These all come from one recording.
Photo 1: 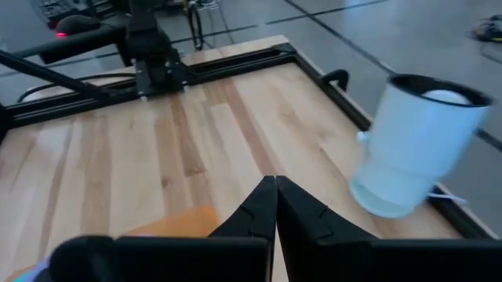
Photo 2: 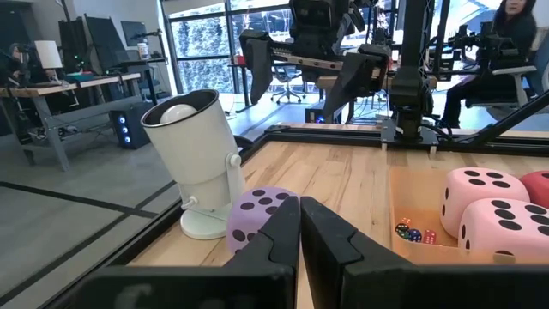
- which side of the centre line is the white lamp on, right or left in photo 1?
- Right.
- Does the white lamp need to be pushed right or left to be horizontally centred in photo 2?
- Right.
